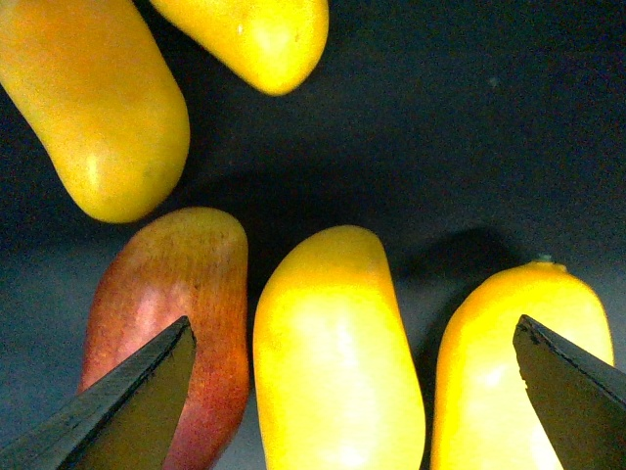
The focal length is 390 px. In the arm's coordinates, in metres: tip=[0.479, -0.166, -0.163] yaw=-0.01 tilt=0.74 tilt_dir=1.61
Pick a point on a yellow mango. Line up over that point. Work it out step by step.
Yellow mango: pixel (333, 353)
Where the gripper would land: (340, 327)
Offset right in the picture ≈ -0.002 m
Offset up in the picture ≈ -0.009 m
Picture right, in the arm's axes = (cos(yaw), sin(yaw)) = (cos(-0.01), sin(-0.01)) = (1.000, -0.010)
Picture up, in the arm's axes = (-sin(yaw), cos(yaw)) = (0.010, 1.000)
Move = offset right * picture right + offset up * picture up = -0.002 * (1.000, -0.010) + (-0.009) * (0.010, 1.000) = (-0.002, -0.009) m
New position = tip + move = (0.479, -0.166) + (-0.002, -0.009) = (0.477, -0.175) m
Distance to move = sqrt((-0.002)^2 + (-0.009)^2) = 0.009 m
Lined up before the move (within 0.02 m)? 0.009 < 0.02, so yes
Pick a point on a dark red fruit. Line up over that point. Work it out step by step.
Dark red fruit: pixel (177, 305)
Where the gripper would land: (340, 327)
Offset right in the picture ≈ -0.057 m
Offset up in the picture ≈ 0.006 m
Picture right, in the arm's axes = (cos(yaw), sin(yaw)) = (cos(-0.01), sin(-0.01)) = (1.000, -0.010)
Picture up, in the arm's axes = (-sin(yaw), cos(yaw)) = (0.010, 1.000)
Move = offset right * picture right + offset up * picture up = -0.057 * (1.000, -0.010) + 0.006 * (0.010, 1.000) = (-0.057, 0.007) m
New position = tip + move = (0.479, -0.166) + (-0.057, 0.007) = (0.422, -0.159) m
Distance to move = sqrt((-0.057)^2 + 0.007^2) = 0.057 m
Lined up before the move (within 0.02 m)? 0.057 >= 0.02, so no
